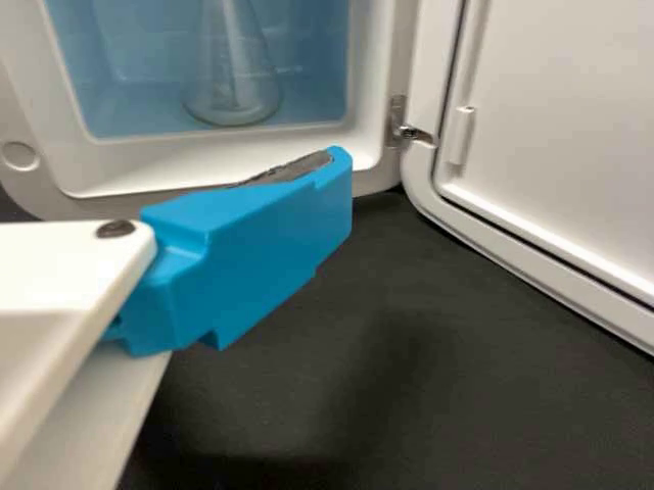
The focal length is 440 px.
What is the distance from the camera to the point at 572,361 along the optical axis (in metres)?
0.221

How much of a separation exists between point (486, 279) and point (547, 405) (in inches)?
3.24

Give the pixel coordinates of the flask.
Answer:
(230, 71)

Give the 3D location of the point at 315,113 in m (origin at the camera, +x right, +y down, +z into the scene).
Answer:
(-0.006, -0.112, 0.376)

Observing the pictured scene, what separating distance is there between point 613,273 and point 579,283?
18 mm

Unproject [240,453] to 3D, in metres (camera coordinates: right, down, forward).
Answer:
(-0.034, 0.087, 0.187)

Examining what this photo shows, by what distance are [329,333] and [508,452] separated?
9.6 cm

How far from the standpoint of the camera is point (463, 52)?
241mm

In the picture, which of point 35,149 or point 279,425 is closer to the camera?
point 279,425

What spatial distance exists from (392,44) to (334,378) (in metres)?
0.197

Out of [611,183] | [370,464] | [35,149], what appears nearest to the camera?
[370,464]

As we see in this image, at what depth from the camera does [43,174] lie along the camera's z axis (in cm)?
27.0

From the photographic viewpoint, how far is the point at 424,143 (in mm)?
282

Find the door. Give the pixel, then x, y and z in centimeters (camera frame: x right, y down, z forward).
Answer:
(552,134), at (11.4, -5.5, 22.2)

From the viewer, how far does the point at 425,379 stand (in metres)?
0.214

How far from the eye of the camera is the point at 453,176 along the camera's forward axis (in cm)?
27.7

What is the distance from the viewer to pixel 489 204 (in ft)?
0.864

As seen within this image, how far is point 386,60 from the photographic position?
0.911ft

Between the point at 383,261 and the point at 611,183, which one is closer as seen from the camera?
the point at 611,183
